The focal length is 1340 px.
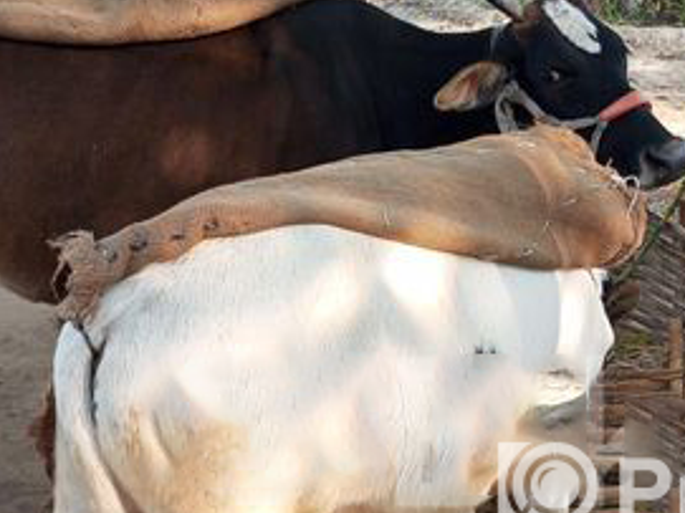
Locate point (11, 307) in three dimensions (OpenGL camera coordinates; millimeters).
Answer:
(-1432, -219, -5768)

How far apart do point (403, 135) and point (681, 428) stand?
3.98ft

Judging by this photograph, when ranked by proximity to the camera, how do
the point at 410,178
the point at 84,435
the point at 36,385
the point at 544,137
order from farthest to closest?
the point at 36,385 > the point at 544,137 > the point at 410,178 > the point at 84,435

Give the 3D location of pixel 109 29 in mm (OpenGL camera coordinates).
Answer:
(-692, 677, -3973)

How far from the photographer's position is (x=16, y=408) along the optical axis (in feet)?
15.8

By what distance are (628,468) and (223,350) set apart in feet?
4.55

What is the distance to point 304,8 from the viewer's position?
417 cm

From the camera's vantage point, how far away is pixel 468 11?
11850 mm

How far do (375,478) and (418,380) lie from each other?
19 centimetres

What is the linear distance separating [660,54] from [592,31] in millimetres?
7154

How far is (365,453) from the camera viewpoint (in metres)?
2.35

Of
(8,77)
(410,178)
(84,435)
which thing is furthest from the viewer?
(8,77)

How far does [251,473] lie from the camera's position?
2.23 metres

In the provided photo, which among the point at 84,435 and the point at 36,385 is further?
the point at 36,385

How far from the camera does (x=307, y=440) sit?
7.44ft

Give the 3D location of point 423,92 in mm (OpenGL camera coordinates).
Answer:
(251, 512, -4199)

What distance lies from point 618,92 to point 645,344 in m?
0.79

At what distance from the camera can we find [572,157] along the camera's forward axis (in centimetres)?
321

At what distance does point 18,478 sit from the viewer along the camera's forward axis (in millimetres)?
4283

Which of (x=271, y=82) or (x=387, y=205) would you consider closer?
(x=387, y=205)

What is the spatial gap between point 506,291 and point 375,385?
420mm

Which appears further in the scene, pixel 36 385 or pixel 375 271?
pixel 36 385

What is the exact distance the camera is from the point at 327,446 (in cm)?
229
